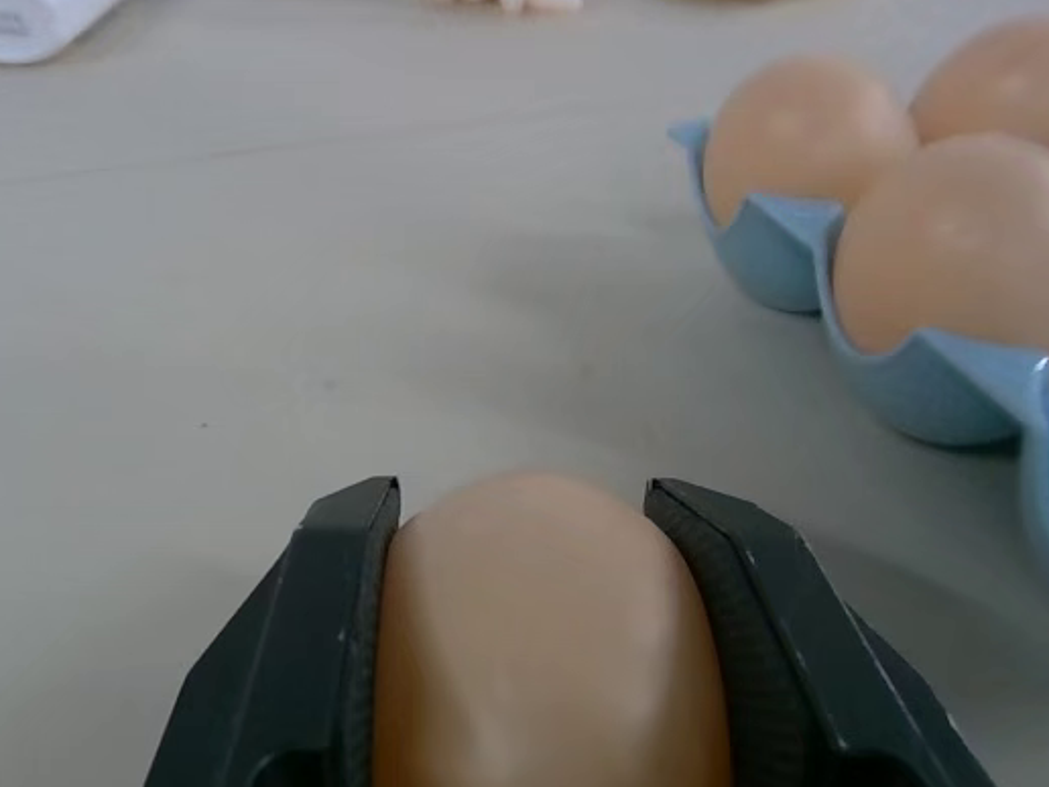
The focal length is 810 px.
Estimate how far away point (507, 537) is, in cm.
8.0
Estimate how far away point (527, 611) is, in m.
0.07
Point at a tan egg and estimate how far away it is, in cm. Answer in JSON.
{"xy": [553, 757], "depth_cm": 6.6}
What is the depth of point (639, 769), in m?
0.07
